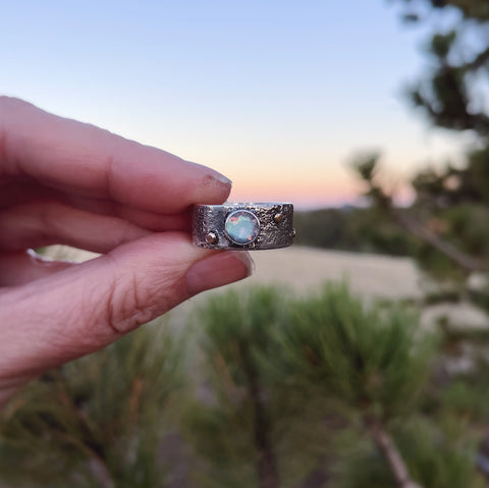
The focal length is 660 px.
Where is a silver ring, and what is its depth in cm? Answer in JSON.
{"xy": [242, 225], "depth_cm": 13.6}
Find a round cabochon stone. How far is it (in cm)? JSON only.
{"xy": [242, 226], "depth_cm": 13.6}
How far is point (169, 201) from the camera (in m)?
0.141
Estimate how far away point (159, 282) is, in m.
0.136
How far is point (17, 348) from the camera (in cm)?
13.7
